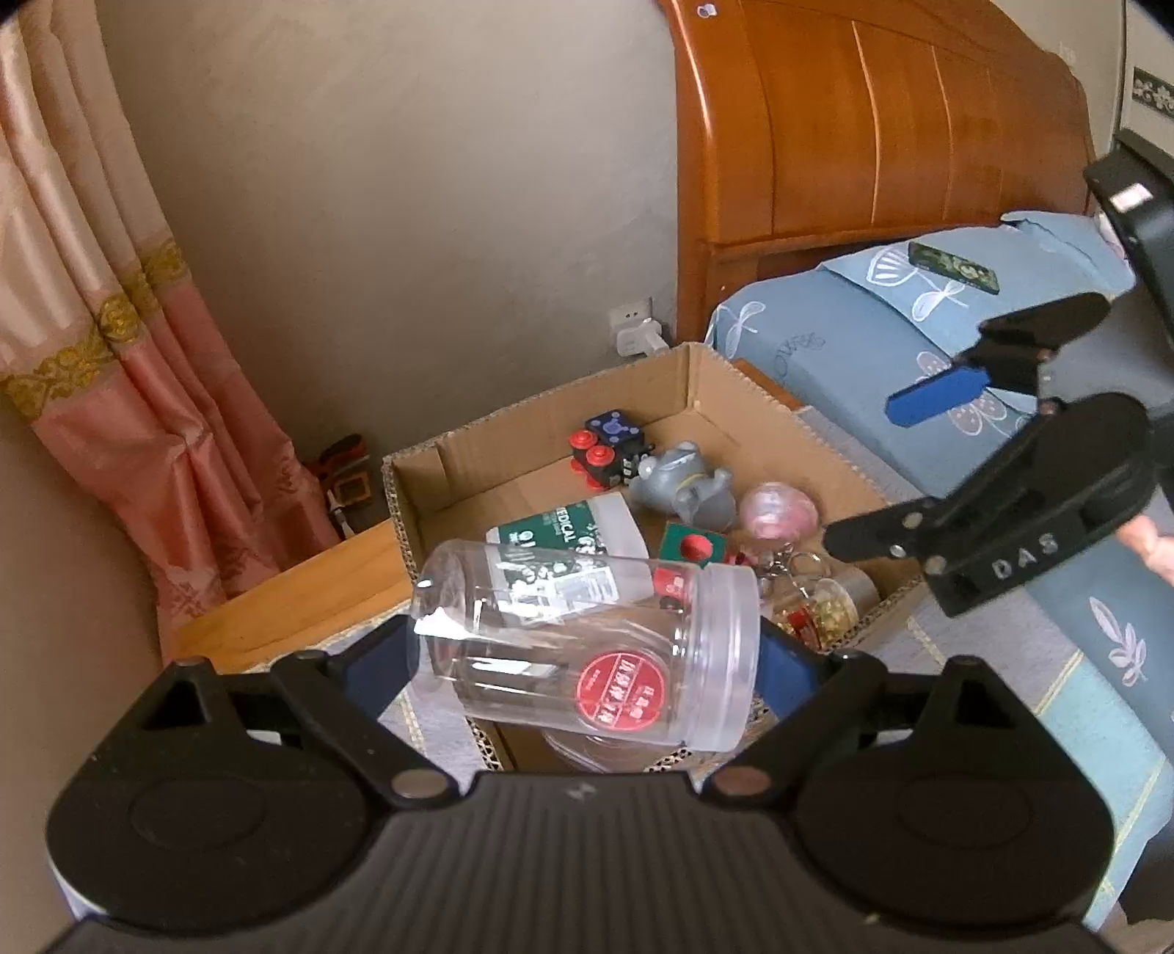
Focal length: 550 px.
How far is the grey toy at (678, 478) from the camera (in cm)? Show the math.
Real size ≈ 6.5 cm
Edge pixels: (640, 463), (735, 501)
Size in pixels = √((735 − 640)² + (501 − 463)²) = 102 px
Distance from the camera = focal length × real size ÷ size in pixels = 550 × 6.5 ÷ 102 = 35.0 cm
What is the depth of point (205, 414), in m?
0.51
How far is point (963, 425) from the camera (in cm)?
56.0
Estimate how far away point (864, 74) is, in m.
0.62
